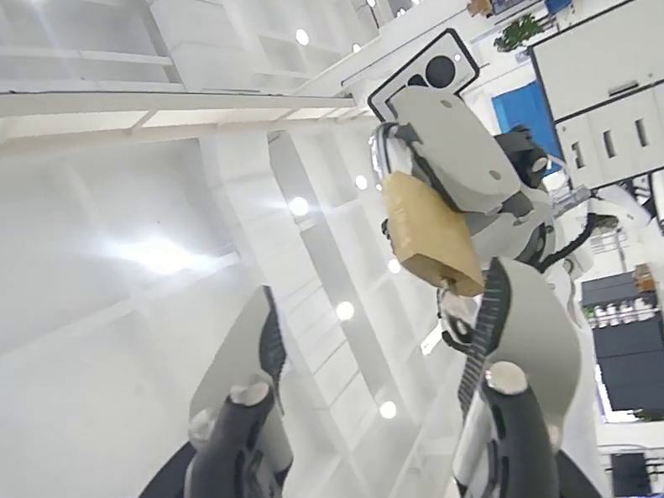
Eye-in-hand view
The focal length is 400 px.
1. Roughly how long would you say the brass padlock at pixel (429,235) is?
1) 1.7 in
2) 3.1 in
1)
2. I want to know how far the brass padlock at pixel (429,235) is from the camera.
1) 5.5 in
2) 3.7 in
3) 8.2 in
1)
